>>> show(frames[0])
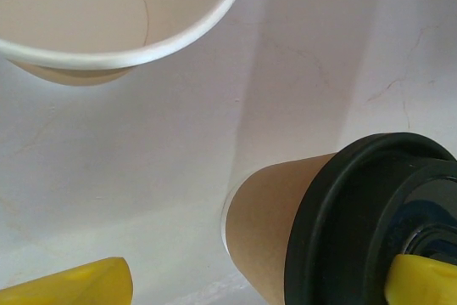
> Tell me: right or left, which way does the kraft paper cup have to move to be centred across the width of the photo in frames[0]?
right
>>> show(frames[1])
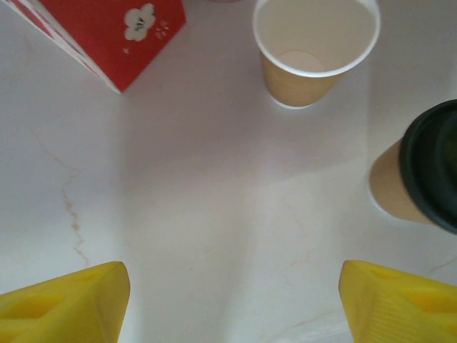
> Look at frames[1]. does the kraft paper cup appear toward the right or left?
right
